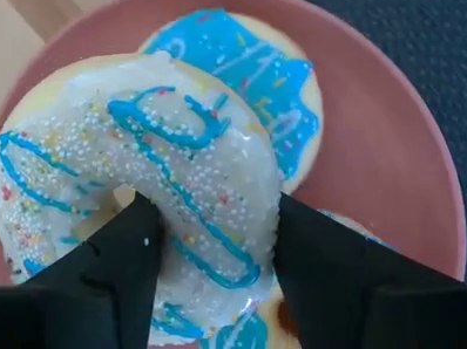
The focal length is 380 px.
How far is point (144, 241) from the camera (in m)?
0.078
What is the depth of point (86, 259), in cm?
6.7
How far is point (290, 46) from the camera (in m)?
0.125
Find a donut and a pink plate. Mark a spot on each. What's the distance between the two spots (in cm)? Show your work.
Donut: pixel (130, 121), depth ≈ 8.7 cm
Pink plate: pixel (383, 177), depth ≈ 13.9 cm
Gap across the image ≈ 8.8 cm
Depth gap = 13.9 − 8.7 = 5.2 cm
Distance = √(gap across the image² + depth gap²) = √(8.8² + 5.2²) = 10.2 cm
